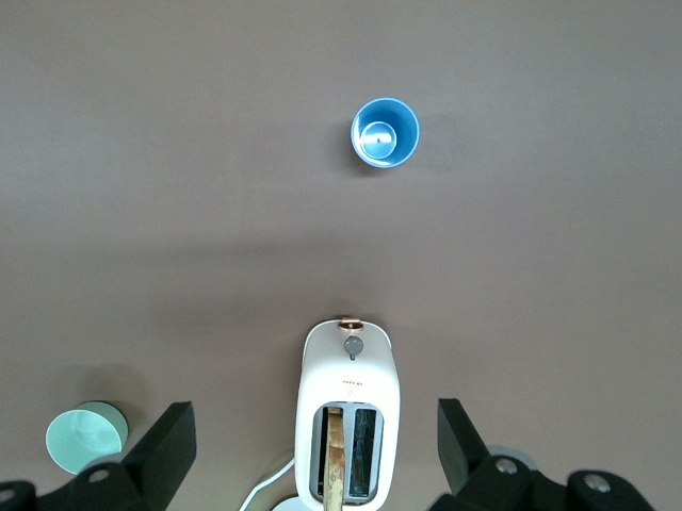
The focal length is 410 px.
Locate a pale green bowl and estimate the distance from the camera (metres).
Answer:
(83, 438), 0.669 metres

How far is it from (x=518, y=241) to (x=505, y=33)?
0.298 meters

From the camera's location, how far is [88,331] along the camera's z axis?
664 millimetres

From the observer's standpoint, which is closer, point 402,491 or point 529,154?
point 529,154

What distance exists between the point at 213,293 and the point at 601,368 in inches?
25.26

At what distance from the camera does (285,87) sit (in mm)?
590

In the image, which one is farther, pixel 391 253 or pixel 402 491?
pixel 402 491

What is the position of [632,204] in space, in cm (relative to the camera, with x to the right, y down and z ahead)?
(43.7, -7.9, 61.9)

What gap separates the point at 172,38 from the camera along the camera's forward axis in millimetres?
578

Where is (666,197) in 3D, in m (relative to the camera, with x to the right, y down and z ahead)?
(0.487, -0.090, 0.616)

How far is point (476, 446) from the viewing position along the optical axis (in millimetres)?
115

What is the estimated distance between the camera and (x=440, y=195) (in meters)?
0.619

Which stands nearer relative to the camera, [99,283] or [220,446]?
[99,283]

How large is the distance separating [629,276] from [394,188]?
39.4 centimetres

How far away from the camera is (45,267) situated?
64.3 cm

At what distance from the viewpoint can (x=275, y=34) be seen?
0.576 metres

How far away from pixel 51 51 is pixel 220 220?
0.332 meters

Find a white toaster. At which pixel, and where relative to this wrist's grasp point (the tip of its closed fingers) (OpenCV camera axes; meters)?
[351,415], offset (0.020, 0.139, 0.352)

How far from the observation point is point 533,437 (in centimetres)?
69.7
